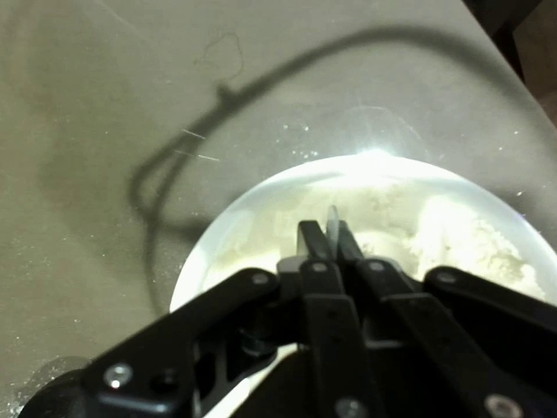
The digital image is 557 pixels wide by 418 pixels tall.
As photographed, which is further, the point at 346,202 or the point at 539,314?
the point at 346,202

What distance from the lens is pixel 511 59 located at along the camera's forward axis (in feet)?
3.48

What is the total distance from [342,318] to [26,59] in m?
0.28

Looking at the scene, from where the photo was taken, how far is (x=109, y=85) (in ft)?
0.86

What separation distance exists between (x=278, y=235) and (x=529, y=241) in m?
0.10

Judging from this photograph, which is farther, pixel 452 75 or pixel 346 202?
pixel 452 75

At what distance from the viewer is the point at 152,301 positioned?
0.860 ft

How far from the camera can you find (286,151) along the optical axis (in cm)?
24.6

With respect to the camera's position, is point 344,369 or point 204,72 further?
point 204,72

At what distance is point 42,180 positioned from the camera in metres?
0.27

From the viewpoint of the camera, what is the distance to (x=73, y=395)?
2.98 inches

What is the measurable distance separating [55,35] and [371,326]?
26.9 cm

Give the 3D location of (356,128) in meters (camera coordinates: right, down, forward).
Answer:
(0.043, -0.045, 0.239)

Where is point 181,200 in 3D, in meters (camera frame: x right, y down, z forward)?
(-0.059, -0.006, 0.257)

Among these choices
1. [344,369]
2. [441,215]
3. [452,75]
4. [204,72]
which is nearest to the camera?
[344,369]

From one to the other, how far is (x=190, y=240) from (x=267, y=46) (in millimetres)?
123

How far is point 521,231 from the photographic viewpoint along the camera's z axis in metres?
0.18

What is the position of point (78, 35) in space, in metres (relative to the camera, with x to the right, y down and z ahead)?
(-0.129, -0.112, 0.265)

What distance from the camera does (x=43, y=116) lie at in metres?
0.27

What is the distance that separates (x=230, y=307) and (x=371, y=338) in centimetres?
4.1

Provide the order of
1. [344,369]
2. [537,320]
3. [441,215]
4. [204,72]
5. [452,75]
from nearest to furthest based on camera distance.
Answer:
[344,369] → [537,320] → [441,215] → [452,75] → [204,72]

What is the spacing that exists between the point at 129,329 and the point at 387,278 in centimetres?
19.8

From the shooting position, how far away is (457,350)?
87 millimetres
